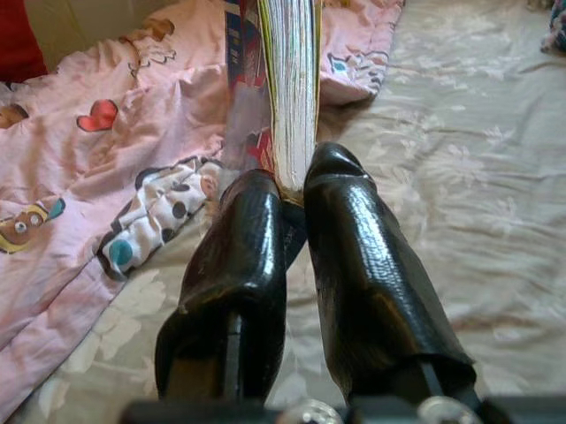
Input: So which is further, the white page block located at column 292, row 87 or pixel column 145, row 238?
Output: pixel column 145, row 238
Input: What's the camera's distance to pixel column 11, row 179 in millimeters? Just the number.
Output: 470
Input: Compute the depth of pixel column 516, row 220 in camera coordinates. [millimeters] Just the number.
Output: 420
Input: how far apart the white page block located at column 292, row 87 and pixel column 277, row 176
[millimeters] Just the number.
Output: 24
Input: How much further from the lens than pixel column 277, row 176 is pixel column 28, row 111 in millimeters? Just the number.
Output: 520
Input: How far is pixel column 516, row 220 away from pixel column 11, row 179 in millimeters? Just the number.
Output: 652
